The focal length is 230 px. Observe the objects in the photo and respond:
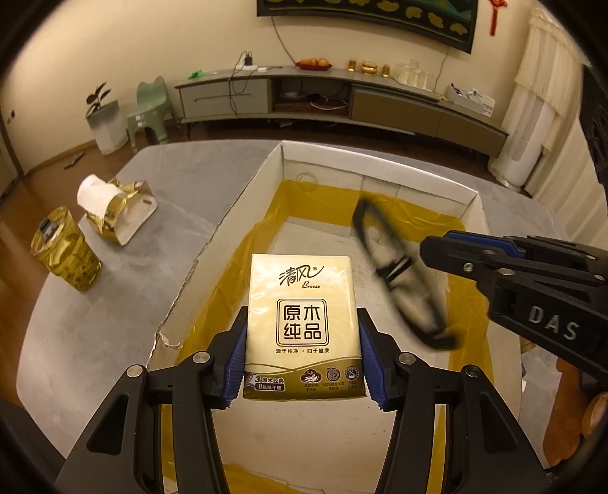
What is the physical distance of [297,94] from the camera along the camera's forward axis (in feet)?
4.192

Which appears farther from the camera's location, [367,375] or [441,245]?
[441,245]

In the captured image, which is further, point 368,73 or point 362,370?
point 368,73

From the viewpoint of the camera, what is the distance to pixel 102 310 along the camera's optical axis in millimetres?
225

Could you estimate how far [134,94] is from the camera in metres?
1.278

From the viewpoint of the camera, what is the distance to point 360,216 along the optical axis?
26.7 cm

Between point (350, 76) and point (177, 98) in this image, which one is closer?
point (350, 76)

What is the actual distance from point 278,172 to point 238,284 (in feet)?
0.392

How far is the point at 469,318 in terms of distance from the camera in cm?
17.2

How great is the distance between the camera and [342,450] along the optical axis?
0.504ft

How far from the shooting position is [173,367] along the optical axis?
0.236ft

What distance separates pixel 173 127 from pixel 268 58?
3.054ft

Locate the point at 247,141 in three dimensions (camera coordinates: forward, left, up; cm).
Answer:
(46.4, 11.6, 24.3)

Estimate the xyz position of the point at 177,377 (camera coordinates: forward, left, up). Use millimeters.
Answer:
(63, 42, -42)

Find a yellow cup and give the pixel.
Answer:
(66, 249)

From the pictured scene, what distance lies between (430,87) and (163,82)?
192.7cm

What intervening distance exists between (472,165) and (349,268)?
6.129 feet

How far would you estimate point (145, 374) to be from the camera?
0.202 feet

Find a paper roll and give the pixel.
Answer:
[96,197]

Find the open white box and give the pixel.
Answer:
[364,166]

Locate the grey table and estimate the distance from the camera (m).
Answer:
(125,289), 0.246 m
